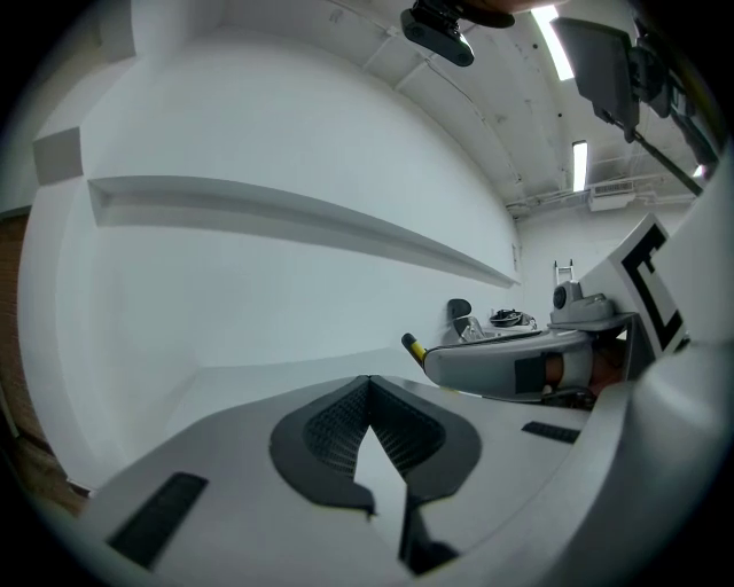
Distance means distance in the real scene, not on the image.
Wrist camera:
**Question:** Please determine how far apart the spot at (356, 169) and the spot at (422, 164) are.
**Answer:** 29.4 inches or so.

**Question:** Depth of the spot at (237, 402) from the viewer?
**Answer:** I'd estimate 15.2 inches.

**Question:** What is the depth value of the spot at (422, 164)?
**Answer:** That's 47.6 inches.

**Question:** how much further is the spot at (478, 175) than the spot at (301, 345) from the cam
**Answer:** It's 48.5 inches deeper.

**Question:** Find the depth of the spot at (426, 242).
**Answer:** The spot at (426, 242) sits about 48.7 inches away.

**Question:** Could you tell me how far apart the spot at (237, 402) and the spot at (478, 175) really are?
**Answer:** 132.8 inches

**Question:** Next, the distance between the spot at (313, 214) and the spot at (426, 242).
**Answer:** The distance is about 32.4 inches.

